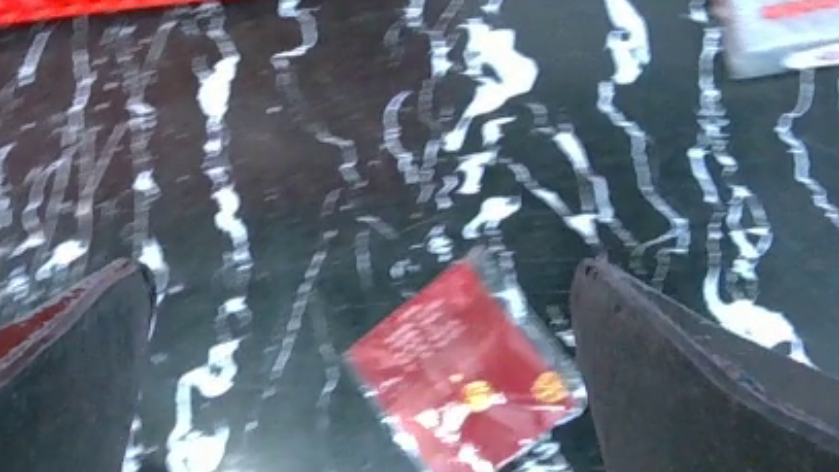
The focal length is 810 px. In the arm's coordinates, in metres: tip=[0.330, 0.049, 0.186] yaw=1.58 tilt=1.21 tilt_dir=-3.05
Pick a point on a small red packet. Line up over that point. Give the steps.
Small red packet: at (468, 384)
Going straight down, the gripper lands at: (470, 376)
Gap right in the picture: about -0.001 m
Gap up in the picture: about -0.003 m
Picture right, in the arm's axes = (cos(yaw), sin(yaw)) = (cos(1.58), sin(1.58)) = (-0.009, 1.000)
Picture up, in the arm's axes = (-sin(yaw), cos(yaw)) = (-1.000, -0.009)
Move = gap right * picture right + gap up * picture up = -0.001 * (-0.009, 1.000) + (-0.003) * (-1.000, -0.009) = (0.003, -0.001) m
Target = tip + move = (0.330, 0.049) + (0.003, -0.001) = (0.333, 0.048) m
Length of the move = sqrt(0.003^2 + (-0.001)^2) = 0.003 m
Lined up before the move (within 0.02 m)? 0.003 < 0.02, so yes
